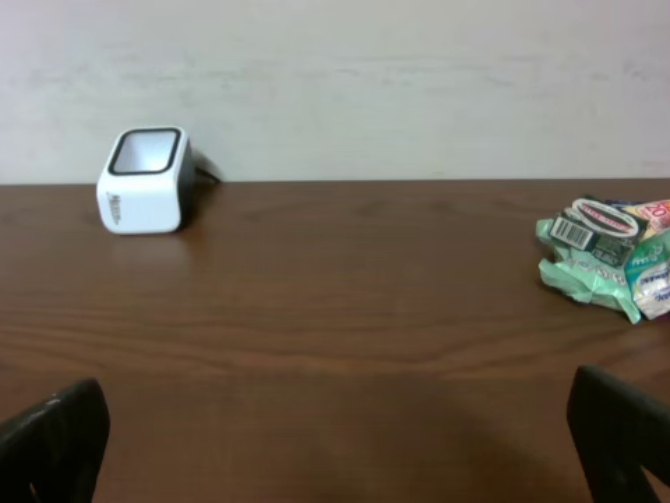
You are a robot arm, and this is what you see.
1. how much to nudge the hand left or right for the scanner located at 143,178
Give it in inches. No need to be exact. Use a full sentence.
The sideways correction needed to align the end effector with the scanner located at 143,178 is 8 inches to the left.
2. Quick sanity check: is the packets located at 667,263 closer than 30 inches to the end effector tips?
yes
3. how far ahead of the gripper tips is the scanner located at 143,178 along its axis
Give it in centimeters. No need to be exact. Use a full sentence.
The along-axis distance from the fingertips to the scanner located at 143,178 works out to 39 centimeters.
